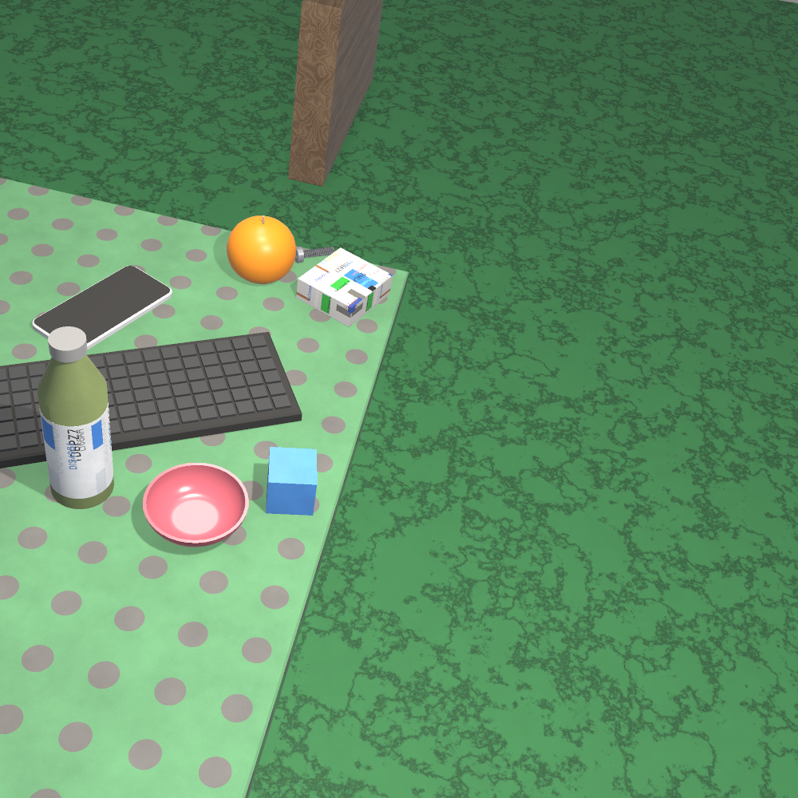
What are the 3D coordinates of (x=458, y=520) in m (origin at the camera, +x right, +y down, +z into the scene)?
(0.115, 0.235, 2.017)

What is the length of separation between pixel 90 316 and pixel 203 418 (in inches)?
8.00

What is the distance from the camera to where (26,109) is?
2.847 m

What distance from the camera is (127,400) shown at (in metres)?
1.040

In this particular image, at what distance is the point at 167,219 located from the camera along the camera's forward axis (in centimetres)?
129.4

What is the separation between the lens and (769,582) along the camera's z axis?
2.016 metres

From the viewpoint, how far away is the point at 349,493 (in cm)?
202.8

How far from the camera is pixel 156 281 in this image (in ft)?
3.914

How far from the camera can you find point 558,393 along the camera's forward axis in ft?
7.620

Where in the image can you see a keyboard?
[160, 394]

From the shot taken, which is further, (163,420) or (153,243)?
(153,243)

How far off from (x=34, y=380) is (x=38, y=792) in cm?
42.5

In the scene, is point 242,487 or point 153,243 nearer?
point 242,487

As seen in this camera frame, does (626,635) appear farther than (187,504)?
Yes

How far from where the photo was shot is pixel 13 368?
1.050 metres

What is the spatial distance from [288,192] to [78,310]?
5.449ft

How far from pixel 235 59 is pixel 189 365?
237.4 centimetres

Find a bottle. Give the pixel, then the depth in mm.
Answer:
[75, 423], 881 mm

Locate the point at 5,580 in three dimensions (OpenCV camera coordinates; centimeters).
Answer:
(-33.7, 15.5, 89.3)
